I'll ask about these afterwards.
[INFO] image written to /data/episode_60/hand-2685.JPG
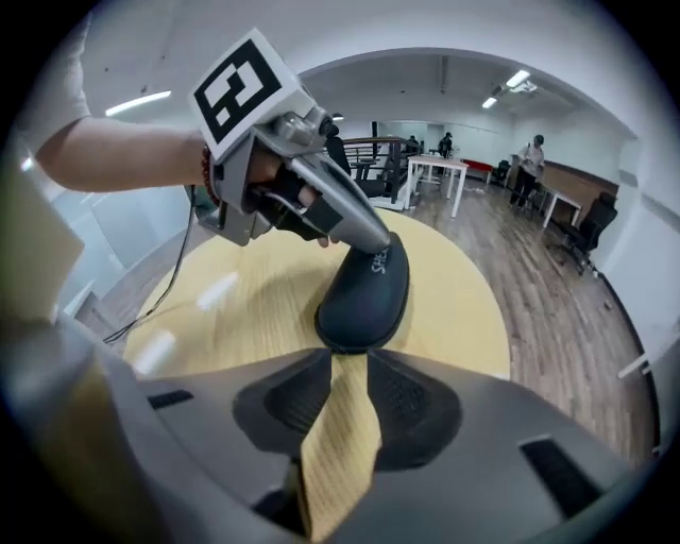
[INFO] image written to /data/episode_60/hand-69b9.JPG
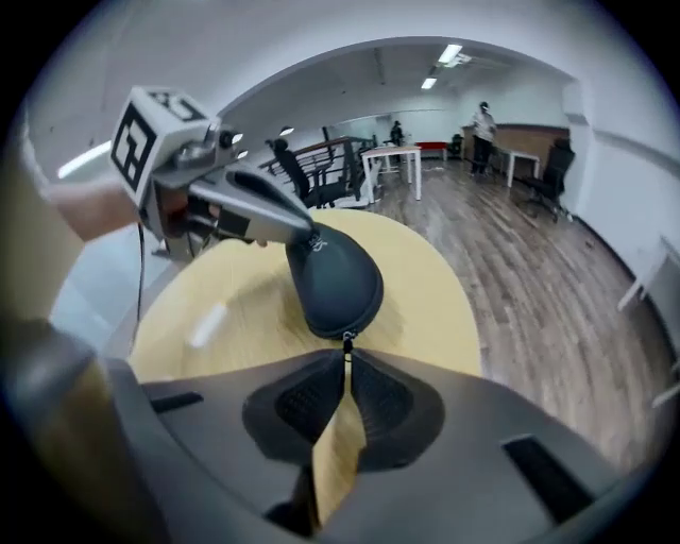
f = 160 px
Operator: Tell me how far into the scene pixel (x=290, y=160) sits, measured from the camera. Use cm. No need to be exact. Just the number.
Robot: 151
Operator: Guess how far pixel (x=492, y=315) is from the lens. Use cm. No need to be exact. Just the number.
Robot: 74
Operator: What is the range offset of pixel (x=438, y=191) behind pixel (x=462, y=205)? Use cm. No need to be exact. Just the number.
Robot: 51
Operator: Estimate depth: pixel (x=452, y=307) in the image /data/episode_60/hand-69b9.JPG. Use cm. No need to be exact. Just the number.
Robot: 13
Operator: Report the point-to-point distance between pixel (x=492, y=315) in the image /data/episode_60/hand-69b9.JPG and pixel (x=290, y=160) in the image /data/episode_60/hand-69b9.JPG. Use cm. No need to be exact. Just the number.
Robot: 221
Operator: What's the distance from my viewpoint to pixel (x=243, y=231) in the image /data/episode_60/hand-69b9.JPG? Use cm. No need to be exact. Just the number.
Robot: 11
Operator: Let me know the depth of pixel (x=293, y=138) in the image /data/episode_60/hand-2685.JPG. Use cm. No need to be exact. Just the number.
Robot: 9
